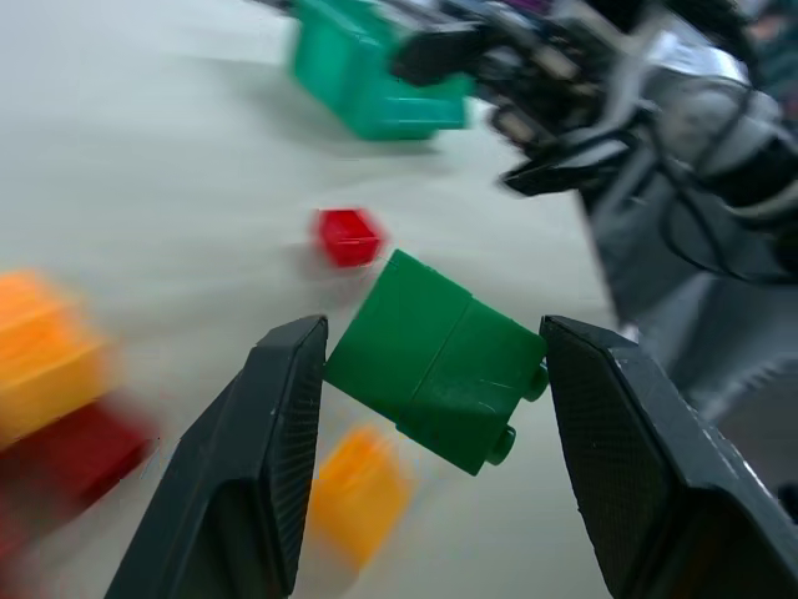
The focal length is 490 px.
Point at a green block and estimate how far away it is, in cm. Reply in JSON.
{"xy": [438, 361], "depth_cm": 10.0}
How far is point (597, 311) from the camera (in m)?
0.345
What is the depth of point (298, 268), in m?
0.265
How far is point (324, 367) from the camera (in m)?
0.101
